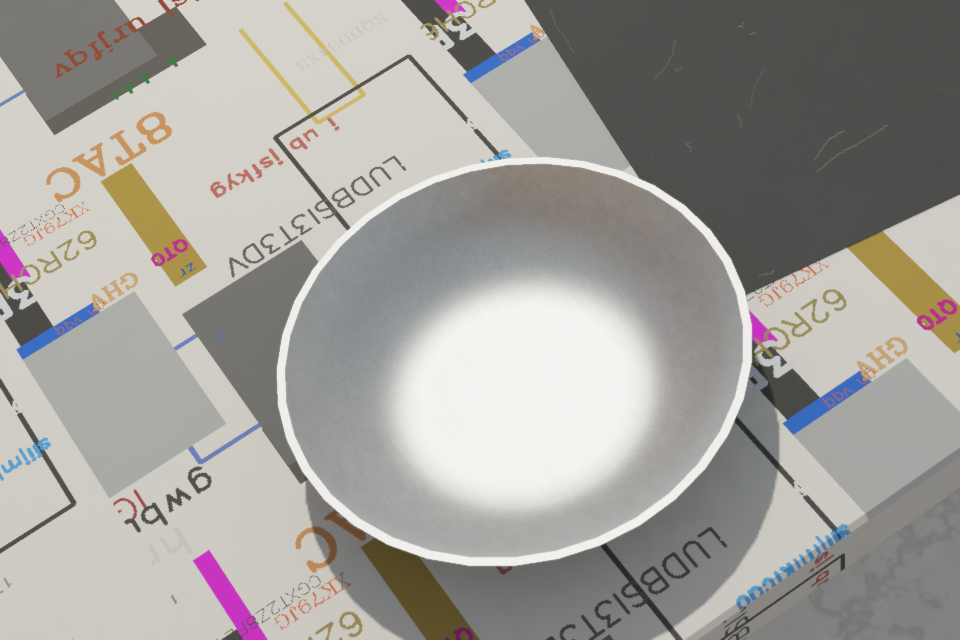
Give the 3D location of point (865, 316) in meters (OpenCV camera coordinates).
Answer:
(0.145, -0.001, 0.732)

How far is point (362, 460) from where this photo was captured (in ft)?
2.35

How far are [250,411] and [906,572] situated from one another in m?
0.96

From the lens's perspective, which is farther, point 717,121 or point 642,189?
point 717,121

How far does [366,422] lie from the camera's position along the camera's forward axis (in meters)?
0.73

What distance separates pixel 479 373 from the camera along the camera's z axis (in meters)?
0.74

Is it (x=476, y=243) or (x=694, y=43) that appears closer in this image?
(x=476, y=243)

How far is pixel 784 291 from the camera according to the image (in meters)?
0.74

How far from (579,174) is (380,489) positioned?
14.4 centimetres

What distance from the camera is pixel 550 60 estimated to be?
82.7cm

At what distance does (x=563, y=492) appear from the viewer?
70.8 cm

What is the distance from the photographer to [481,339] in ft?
2.46

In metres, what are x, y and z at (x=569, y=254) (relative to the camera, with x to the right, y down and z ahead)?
(0.035, -0.025, 0.756)

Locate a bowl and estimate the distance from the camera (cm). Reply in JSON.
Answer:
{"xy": [514, 361], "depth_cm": 74.2}

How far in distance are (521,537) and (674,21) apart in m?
0.26

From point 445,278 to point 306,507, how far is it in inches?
4.17

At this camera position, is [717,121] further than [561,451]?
Yes

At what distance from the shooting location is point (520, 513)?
70.4 centimetres
